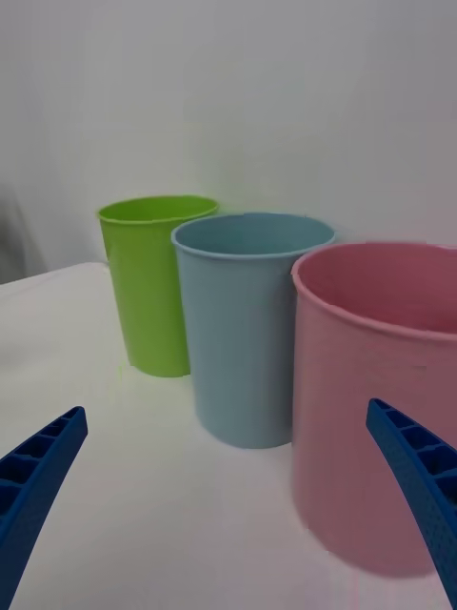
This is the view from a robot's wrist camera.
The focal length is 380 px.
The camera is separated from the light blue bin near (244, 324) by 13.2 inches.
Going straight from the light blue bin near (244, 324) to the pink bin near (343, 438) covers 5.0 inches.
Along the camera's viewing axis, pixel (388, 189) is 13.9 inches out.
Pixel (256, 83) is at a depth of 16.8 inches.
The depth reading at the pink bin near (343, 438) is 10.0 inches.
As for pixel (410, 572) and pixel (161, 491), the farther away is pixel (161, 491).
